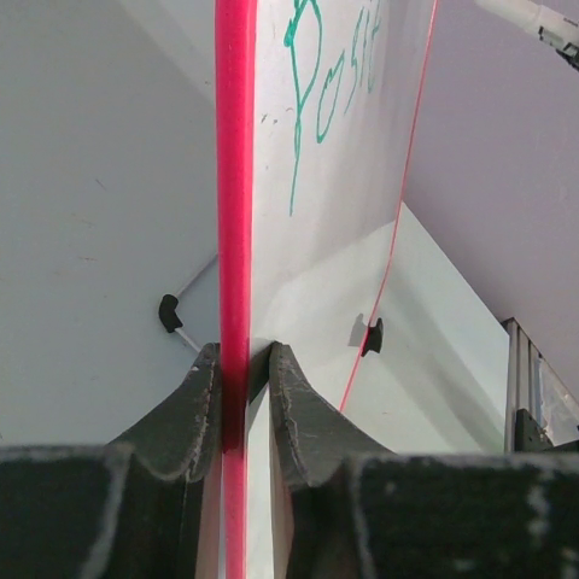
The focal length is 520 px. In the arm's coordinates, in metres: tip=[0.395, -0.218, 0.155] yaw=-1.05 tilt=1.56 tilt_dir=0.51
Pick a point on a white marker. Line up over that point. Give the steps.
White marker: at (548, 27)
Going straight down, the gripper lands at: (250, 356)
Gap right in the image ≈ 0.064 m
Gap up in the image ≈ 0.122 m
Image right, in the arm's axes = (cos(yaw), sin(yaw)) = (cos(-1.05), sin(-1.05)) = (0.498, -0.867)
Image up, in the arm's axes = (-sin(yaw), cos(yaw)) = (0.867, 0.498)
Move = gap right * image right + gap up * image up = 0.064 * (0.498, -0.867) + 0.122 * (0.867, 0.498) = (0.138, 0.005) m
New position = tip + move = (0.395, -0.218) + (0.138, 0.005) = (0.533, -0.213) m
Distance to move = sqrt(0.138^2 + 0.005^2) = 0.138 m
Lined up to begin with (within 0.02 m)? 0.138 >= 0.02, so no
